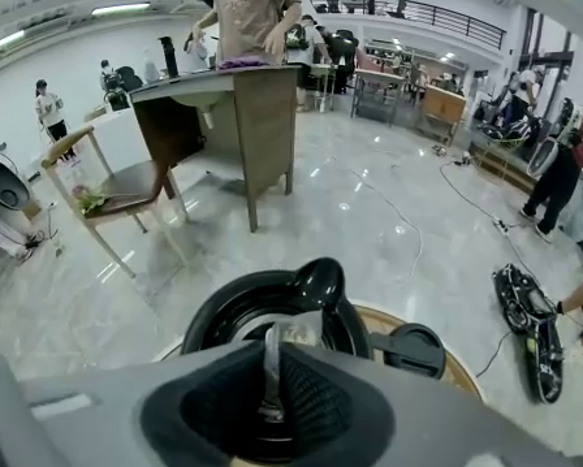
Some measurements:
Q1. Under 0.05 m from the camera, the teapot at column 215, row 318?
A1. Nope.

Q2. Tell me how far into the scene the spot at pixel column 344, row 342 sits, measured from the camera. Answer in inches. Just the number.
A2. 4.2

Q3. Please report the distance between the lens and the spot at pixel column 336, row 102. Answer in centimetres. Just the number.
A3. 342.4

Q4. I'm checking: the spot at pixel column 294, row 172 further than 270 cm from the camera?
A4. Nope.

